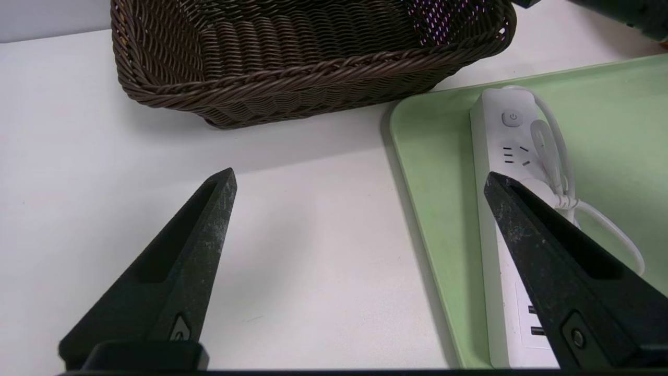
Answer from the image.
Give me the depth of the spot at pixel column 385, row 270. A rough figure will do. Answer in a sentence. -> From the look of it, the spot at pixel column 385, row 270 is 0.28 meters from the camera.
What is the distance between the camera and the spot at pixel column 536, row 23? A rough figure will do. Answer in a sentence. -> The spot at pixel column 536, row 23 has a depth from the camera of 0.39 meters.
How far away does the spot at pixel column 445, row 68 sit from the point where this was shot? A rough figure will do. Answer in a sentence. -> Relative to the camera, the spot at pixel column 445, row 68 sits at a depth of 0.26 meters.
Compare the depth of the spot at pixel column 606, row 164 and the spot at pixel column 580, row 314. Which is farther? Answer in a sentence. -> Between the spot at pixel column 606, row 164 and the spot at pixel column 580, row 314, the more distant from the lens is the spot at pixel column 606, row 164.
